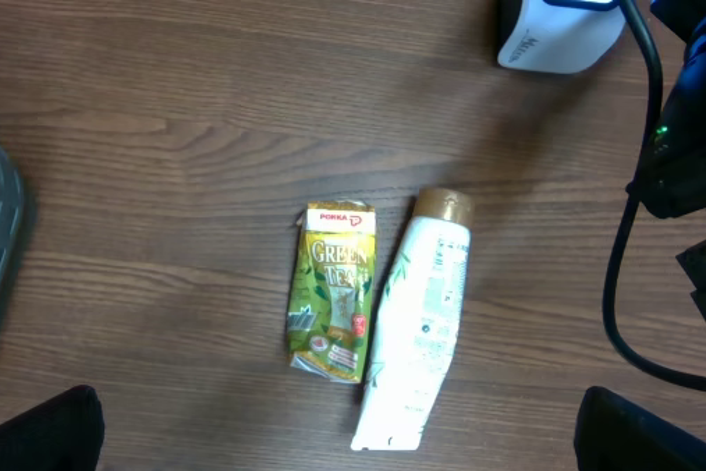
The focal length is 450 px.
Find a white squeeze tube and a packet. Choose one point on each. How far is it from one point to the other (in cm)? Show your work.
White squeeze tube: pixel (421, 300), depth ≈ 35.1 cm
Packet: pixel (332, 291), depth ≈ 34.0 cm
Gap across the image ≈ 6.9 cm
Depth gap = 35.1 - 34.0 = 1.1 cm
Straight-line distance = √(gap across the image² + depth gap²) = √(6.9² + 1.1²) = 7.0 cm
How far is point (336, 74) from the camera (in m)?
0.40
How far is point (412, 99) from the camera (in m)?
0.41
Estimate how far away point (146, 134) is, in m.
0.38
